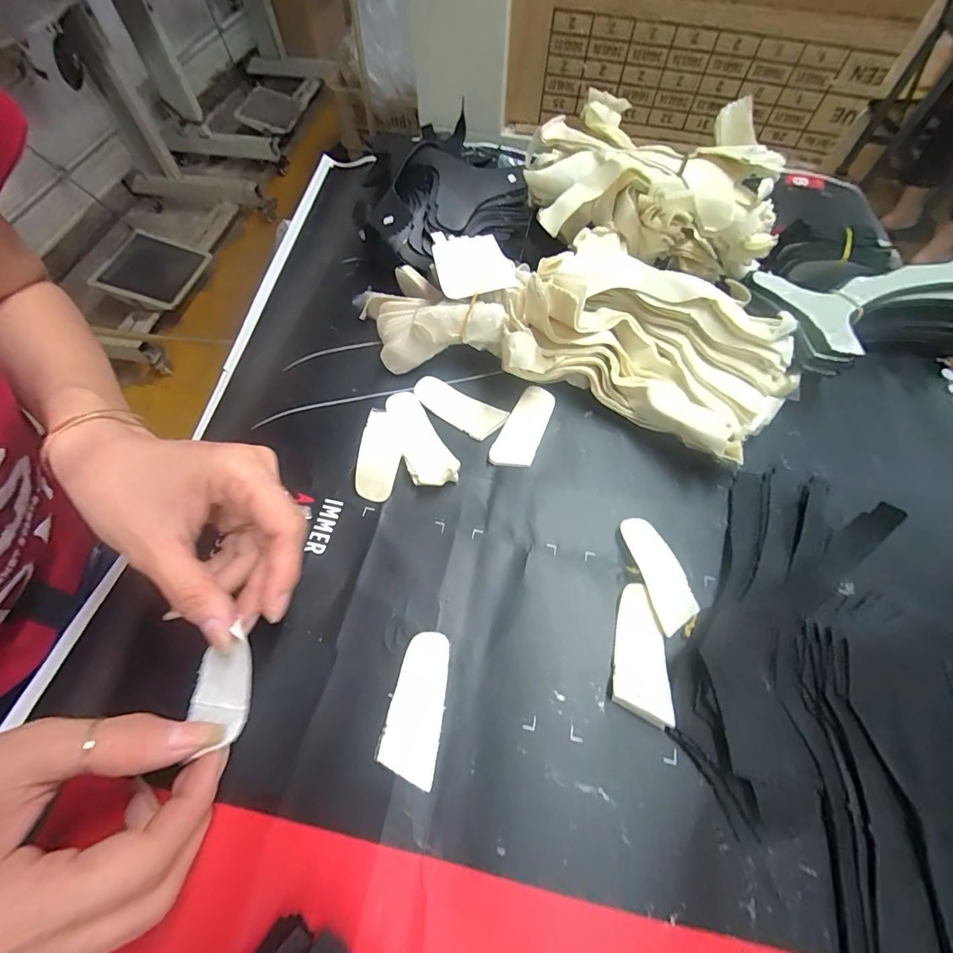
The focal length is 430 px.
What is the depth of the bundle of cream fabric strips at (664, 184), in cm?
35.5
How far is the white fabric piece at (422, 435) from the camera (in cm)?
29.5
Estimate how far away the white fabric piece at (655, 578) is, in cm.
25.8
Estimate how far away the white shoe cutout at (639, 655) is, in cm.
23.4
